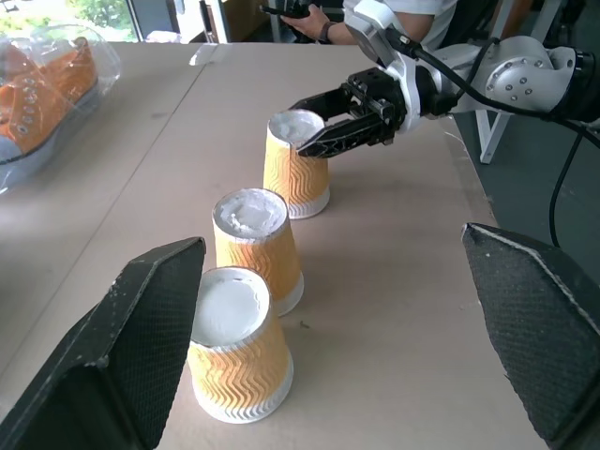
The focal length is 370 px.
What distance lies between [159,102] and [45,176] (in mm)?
187

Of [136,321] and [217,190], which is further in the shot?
[217,190]

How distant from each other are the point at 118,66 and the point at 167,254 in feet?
1.897

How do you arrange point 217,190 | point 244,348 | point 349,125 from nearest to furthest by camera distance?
point 244,348 → point 349,125 → point 217,190

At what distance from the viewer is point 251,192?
0.259 metres

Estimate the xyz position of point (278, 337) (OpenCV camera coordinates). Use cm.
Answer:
(-1.3, 6.8, 22.1)

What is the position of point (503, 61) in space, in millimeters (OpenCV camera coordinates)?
(165, -133, 299)

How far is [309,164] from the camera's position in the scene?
0.313 meters

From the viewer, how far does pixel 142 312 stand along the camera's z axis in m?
0.065

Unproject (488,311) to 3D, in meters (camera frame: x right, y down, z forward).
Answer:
(0.045, 0.021, 0.088)

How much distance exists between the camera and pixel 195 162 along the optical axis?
1.385 ft

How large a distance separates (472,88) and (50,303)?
14.75 inches

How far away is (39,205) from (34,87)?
14.4 cm

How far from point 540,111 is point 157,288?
0.354 meters

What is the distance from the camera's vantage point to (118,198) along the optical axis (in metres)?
0.381

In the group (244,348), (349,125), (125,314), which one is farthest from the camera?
(349,125)

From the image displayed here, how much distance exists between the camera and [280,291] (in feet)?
0.866

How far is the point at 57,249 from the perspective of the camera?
1.093 ft

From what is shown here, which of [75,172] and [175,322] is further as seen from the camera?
[75,172]

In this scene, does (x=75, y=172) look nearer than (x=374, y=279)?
No

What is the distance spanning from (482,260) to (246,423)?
7.78 inches

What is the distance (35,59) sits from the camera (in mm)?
452

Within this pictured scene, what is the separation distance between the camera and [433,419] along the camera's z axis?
0.751 feet
